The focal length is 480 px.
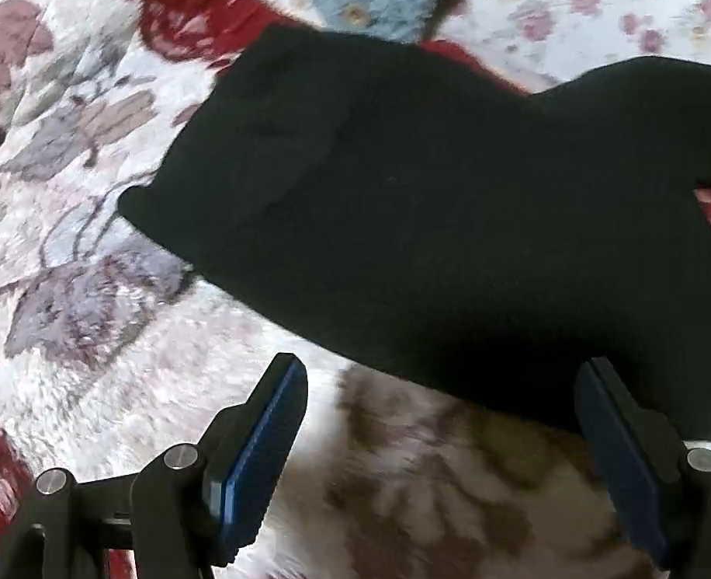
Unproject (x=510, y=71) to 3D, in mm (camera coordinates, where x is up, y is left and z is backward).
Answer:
(188, -129, -364)

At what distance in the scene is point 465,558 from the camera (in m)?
0.131

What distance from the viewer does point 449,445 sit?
0.508ft

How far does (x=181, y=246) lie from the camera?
199mm

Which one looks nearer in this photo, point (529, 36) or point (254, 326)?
point (254, 326)

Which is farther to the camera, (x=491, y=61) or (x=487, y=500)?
(x=491, y=61)

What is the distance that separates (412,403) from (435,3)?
13.49 inches

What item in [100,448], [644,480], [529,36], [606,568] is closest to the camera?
[644,480]

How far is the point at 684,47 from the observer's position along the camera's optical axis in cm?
28.1

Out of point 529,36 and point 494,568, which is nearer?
point 494,568

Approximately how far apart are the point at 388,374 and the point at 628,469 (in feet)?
0.345

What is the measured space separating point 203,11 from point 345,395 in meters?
0.447

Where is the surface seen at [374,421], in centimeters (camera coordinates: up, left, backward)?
(-4.6, -0.6, -16.1)

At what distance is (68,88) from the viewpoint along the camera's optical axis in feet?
1.145

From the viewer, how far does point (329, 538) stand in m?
0.137

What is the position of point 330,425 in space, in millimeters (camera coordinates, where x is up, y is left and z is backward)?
(-47, 10, -161)

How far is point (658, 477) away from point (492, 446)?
0.092 metres

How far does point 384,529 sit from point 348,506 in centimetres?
1.4

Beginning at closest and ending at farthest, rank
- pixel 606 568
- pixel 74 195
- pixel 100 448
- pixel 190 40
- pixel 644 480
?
1. pixel 644 480
2. pixel 606 568
3. pixel 100 448
4. pixel 74 195
5. pixel 190 40

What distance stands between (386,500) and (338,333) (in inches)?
2.56

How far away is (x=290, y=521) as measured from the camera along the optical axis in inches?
5.54

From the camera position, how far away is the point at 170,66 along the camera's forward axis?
14.78 inches

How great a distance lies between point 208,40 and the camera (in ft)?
1.357
